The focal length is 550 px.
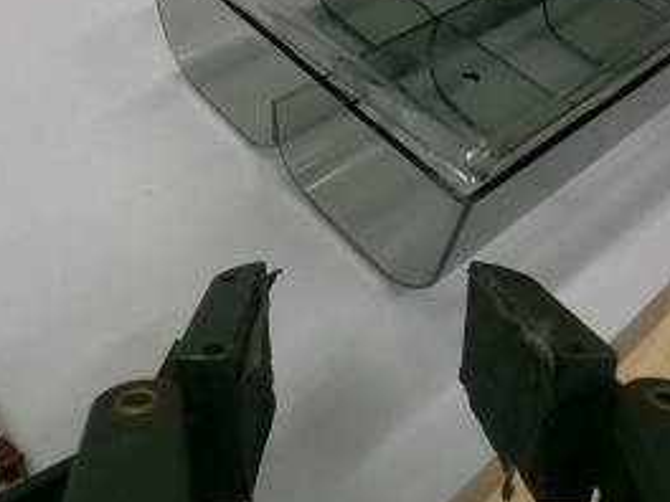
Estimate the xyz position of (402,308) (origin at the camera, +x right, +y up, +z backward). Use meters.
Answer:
(0.017, -0.015, -0.140)

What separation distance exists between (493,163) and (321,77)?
41mm

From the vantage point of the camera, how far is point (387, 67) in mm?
163

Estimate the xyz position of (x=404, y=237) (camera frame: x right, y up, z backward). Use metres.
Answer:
(0.016, 0.003, -0.126)

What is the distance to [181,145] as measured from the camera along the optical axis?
168 mm

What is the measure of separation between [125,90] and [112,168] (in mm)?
35

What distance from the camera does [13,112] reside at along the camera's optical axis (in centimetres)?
17.2

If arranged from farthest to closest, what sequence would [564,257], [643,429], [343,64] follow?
[564,257]
[343,64]
[643,429]

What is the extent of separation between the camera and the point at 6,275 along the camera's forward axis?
5.45 inches

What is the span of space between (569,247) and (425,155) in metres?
0.071

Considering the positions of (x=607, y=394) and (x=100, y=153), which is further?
(x=100, y=153)

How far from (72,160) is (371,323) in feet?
0.333

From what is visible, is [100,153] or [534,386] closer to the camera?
[534,386]

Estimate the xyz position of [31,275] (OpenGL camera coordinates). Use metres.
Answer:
(-0.078, -0.006, -0.139)

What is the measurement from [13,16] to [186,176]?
105 millimetres

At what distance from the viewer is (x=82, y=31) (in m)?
0.197

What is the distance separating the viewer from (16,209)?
0.151 metres

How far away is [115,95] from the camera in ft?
0.589

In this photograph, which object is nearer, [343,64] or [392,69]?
[343,64]

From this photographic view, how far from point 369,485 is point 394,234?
0.056 m

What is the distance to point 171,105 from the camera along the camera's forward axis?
17.8 cm

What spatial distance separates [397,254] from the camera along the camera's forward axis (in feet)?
0.437

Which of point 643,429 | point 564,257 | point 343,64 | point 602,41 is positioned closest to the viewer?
point 643,429
